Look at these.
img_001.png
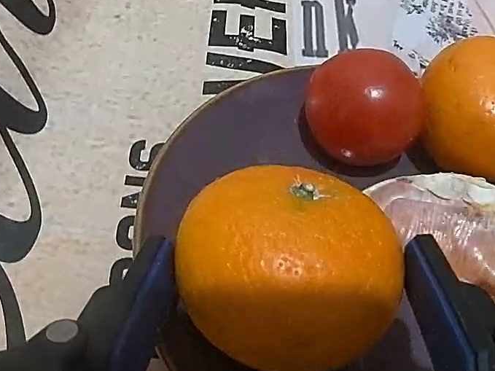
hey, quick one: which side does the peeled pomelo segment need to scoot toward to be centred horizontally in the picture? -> left
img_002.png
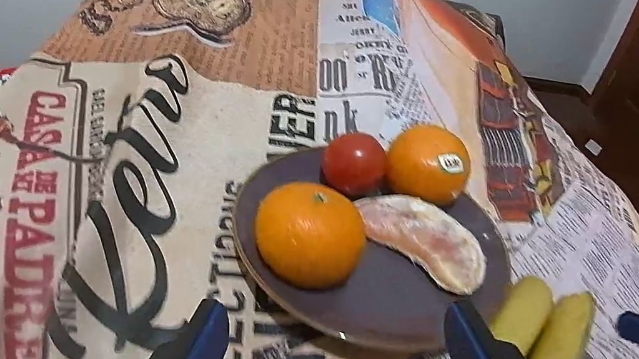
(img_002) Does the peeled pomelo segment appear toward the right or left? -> right
